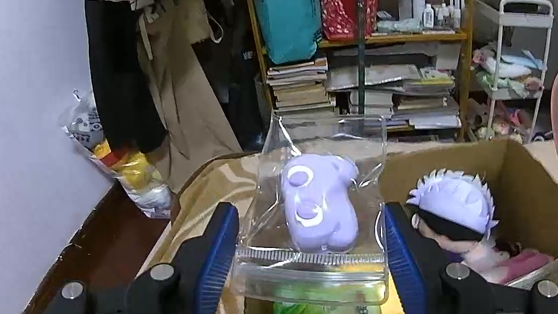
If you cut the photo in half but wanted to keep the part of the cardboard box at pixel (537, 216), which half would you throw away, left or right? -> left
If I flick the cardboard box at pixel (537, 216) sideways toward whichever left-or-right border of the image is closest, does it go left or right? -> right
